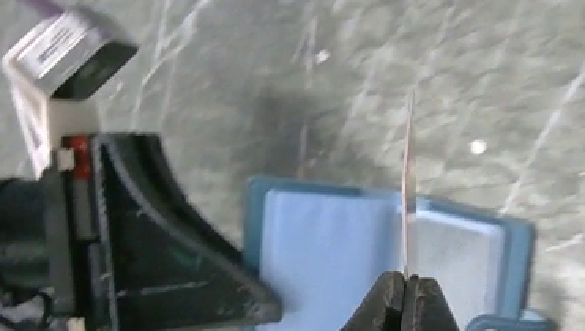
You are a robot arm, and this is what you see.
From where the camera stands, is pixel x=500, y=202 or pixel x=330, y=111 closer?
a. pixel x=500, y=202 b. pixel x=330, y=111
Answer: a.
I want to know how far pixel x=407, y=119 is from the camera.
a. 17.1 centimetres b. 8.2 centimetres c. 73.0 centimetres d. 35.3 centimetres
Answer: d.
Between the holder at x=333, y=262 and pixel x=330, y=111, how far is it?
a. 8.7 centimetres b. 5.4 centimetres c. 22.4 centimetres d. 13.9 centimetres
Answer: a.
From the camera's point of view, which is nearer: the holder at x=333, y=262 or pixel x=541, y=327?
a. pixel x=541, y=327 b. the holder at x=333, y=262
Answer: a.
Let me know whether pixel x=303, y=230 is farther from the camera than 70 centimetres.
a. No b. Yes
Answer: a.
